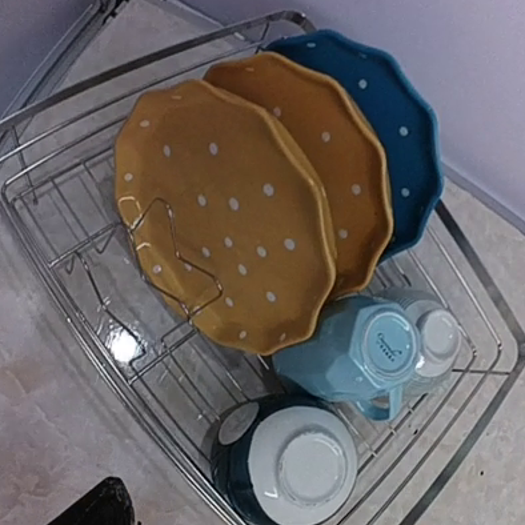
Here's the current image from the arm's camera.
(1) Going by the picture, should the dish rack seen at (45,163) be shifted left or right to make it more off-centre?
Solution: Left
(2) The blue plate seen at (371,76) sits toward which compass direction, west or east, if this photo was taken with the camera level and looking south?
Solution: West
